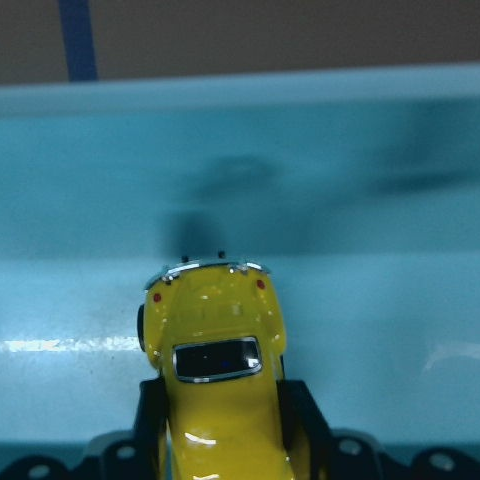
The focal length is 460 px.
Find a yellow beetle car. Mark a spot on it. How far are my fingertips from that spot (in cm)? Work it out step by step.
Where the fingertips would meet: at (224, 410), depth: about 16.0 cm
Yellow beetle car: at (212, 335), depth: about 14.4 cm
Ahead = object depth - fingertip depth = 14.4 - 16.0 = -1.6 cm
Right of the fingertips: about -0.5 cm
Down from the fingertips: about -2.9 cm
Distance = sqrt(ahead^2 + right^2 + down^2) = sqrt((-1.6)^2 + (-0.5)^2 + (-2.9)^2) = 3.3 cm
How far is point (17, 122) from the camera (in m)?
0.166
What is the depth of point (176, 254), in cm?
18.2
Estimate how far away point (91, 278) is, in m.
0.188
